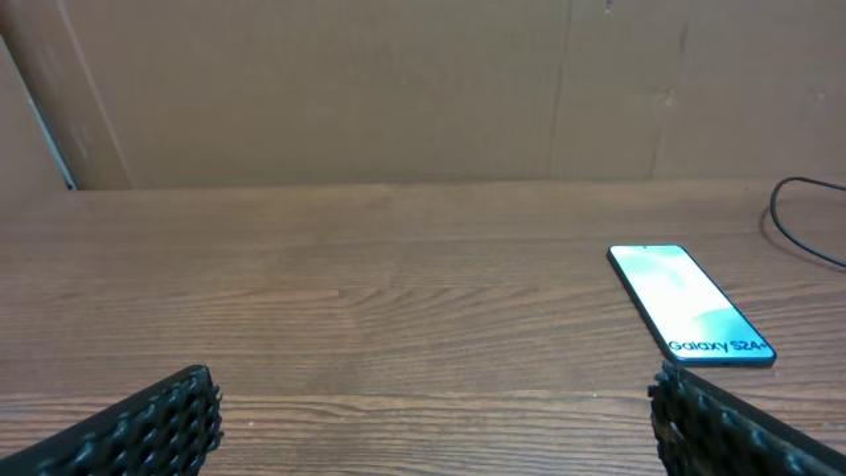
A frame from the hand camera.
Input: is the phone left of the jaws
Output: No.
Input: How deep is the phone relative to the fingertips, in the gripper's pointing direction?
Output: 22.9 cm.
